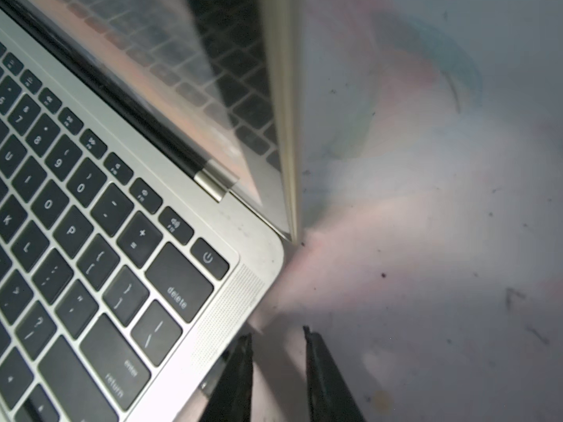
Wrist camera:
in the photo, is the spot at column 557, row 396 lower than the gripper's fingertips Yes.
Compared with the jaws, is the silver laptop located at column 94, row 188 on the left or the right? Left.
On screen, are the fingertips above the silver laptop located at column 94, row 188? No.
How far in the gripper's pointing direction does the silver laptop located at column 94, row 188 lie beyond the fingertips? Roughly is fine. About 0.05 metres.
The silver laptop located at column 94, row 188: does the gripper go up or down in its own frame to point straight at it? Up.
